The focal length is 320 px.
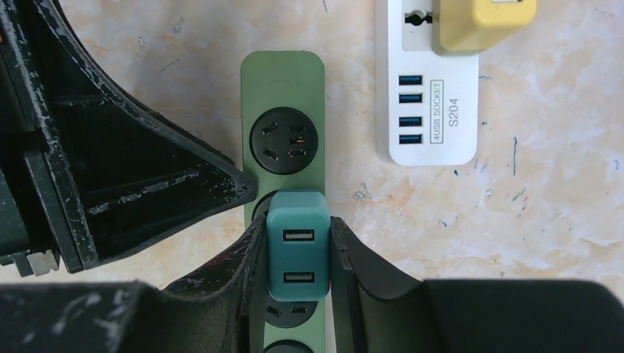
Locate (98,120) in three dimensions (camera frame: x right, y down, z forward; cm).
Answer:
(-7.9, -2.1, 11.6)

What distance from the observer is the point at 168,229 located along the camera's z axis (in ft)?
0.47

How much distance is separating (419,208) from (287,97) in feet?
0.36

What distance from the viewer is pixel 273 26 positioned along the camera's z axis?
0.20 m

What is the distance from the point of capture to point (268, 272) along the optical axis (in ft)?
0.35

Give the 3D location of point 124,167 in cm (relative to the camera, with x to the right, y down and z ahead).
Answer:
(-7.6, -0.5, 12.8)

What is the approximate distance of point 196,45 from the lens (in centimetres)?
19.6

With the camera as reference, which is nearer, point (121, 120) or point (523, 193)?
point (121, 120)

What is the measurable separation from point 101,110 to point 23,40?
2.9 centimetres

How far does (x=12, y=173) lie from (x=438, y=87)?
0.18m

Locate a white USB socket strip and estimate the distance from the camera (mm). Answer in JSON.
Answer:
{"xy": [427, 110], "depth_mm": 170}

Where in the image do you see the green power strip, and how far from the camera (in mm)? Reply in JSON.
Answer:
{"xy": [283, 96], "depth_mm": 171}

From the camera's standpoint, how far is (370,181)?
0.673 ft

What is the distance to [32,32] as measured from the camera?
3.74 inches

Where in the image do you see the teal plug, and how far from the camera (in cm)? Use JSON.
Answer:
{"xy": [298, 254], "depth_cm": 12.7}

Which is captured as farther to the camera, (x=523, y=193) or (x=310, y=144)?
(x=523, y=193)

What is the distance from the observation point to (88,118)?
4.49 inches

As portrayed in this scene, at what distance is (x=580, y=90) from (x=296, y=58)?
0.18 m

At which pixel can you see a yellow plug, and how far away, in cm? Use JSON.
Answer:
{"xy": [482, 22], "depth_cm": 12.3}

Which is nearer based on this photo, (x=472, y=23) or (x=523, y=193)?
(x=472, y=23)

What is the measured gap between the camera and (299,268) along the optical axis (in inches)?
5.06
